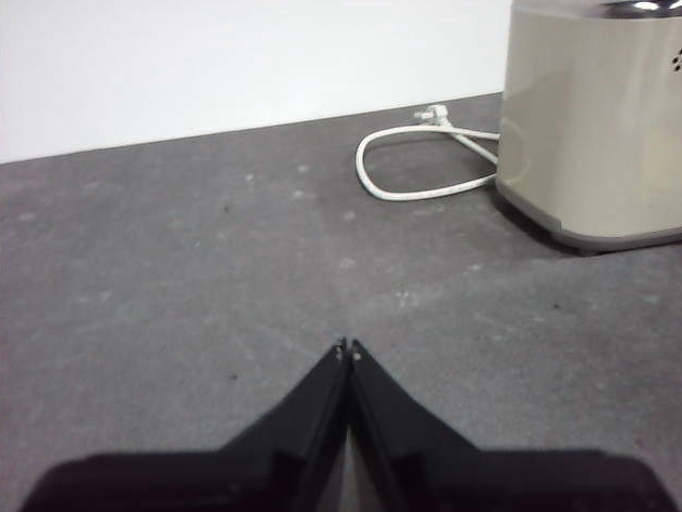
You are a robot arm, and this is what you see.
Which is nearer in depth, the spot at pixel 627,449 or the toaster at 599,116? The spot at pixel 627,449 is nearer.
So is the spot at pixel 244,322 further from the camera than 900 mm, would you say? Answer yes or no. No.
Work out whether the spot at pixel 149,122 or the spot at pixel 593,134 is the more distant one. It's the spot at pixel 149,122.
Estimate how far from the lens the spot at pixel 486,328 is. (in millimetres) Roughly 323 mm from the viewpoint.
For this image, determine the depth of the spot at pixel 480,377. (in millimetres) It's roughly 288 mm from the lens.
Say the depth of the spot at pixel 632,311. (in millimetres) The spot at pixel 632,311 sits about 325 mm away.
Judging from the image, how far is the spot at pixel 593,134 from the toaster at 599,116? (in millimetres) Straight line: 13 mm.
